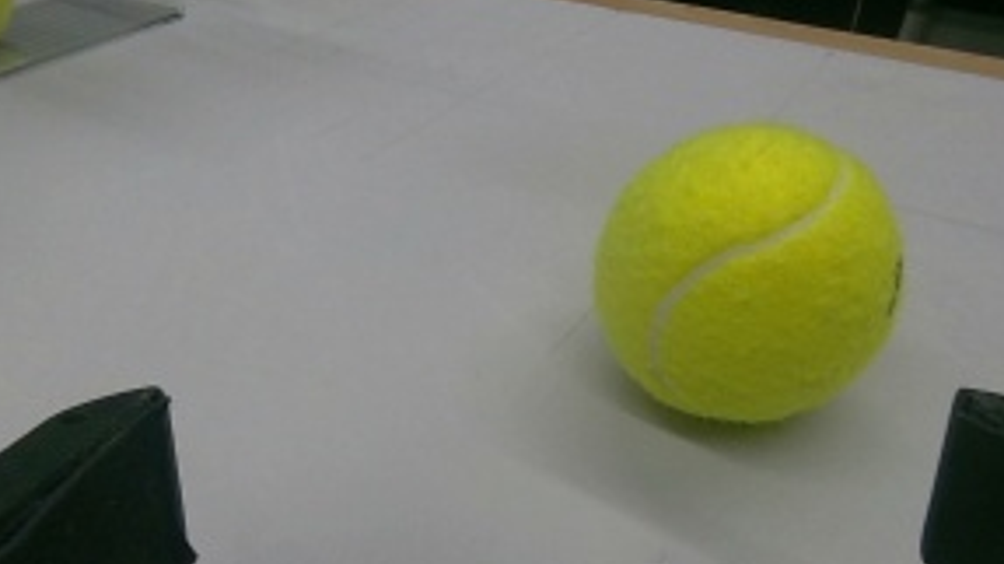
- what depth is the tennis ball at pixel (750,243) at
(A) 14.2 cm
(B) 25.9 cm
- (A) 14.2 cm
- the tennis ball at pixel (750,243), width
(A) 6.0 cm
(B) 4.3 cm
(C) 8.5 cm
- (A) 6.0 cm
